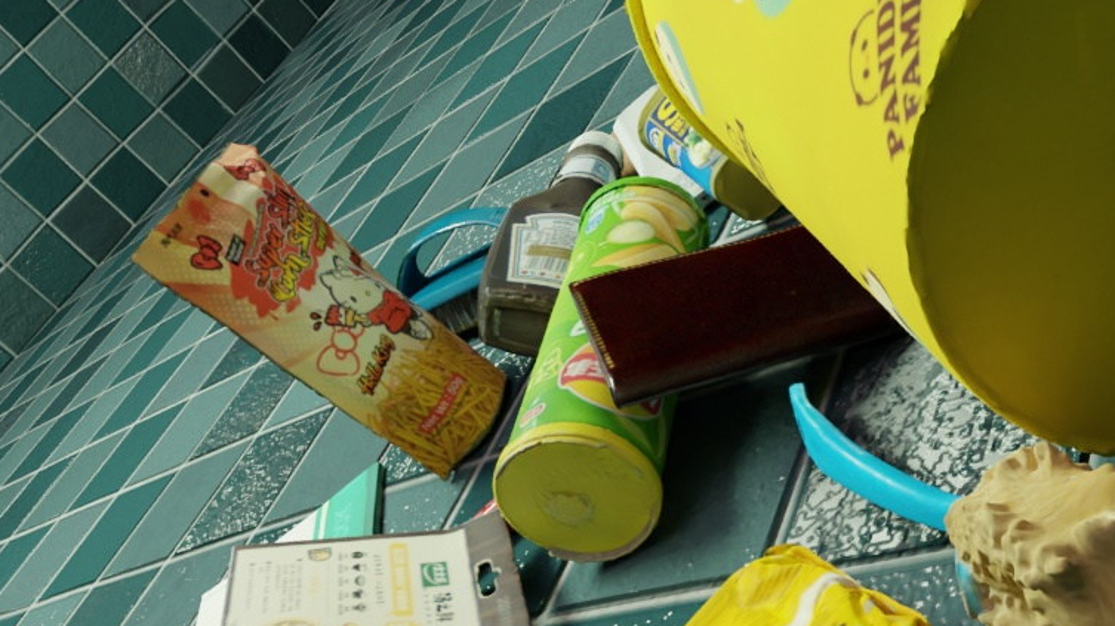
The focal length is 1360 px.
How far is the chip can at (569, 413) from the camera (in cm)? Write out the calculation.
Edge pixels: (678, 187), (557, 557)
Physical span across the view ≈ 18.5 cm
Apparent span = √((678 - 557)² + (557 - 187)²) = 389 px
Depth = focal length · physical span / apparent span = 1360 · 18.5 / 389 = 64.7 cm
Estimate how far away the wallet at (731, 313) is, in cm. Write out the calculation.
Edge pixels: (597, 355), (861, 284)
Physical span across the view ≈ 11.7 cm
Apparent span = √((861 - 597)² + (355 - 284)²) = 273 px
Depth = focal length · physical span / apparent span = 1360 · 11.7 / 273 = 58.3 cm
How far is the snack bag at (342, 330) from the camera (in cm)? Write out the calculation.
Edge pixels: (181, 196), (477, 446)
Physical span across the view ≈ 21.8 cm
Apparent span = √((477 - 181)² + (446 - 196)²) = 387 px
Depth = focal length · physical span / apparent span = 1360 · 21.8 / 387 = 76.6 cm
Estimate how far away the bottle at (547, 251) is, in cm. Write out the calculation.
Edge pixels: (601, 131), (488, 346)
Physical span across the view ≈ 14.4 cm
Apparent span = √((601 - 488)² + (346 - 131)²) = 243 px
Depth = focal length · physical span / apparent span = 1360 · 14.4 / 243 = 80.6 cm
